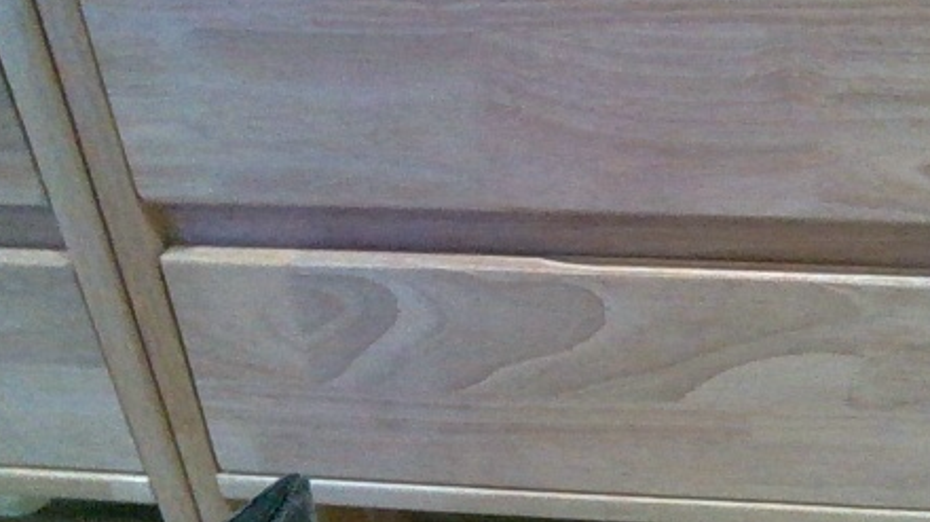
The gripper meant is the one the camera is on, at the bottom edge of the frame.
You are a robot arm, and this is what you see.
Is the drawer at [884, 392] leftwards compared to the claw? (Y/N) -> N
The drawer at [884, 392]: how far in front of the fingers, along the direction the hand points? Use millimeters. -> 264 millimeters
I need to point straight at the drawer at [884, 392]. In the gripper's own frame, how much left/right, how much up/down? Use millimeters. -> 140 millimeters to the right, then 169 millimeters down
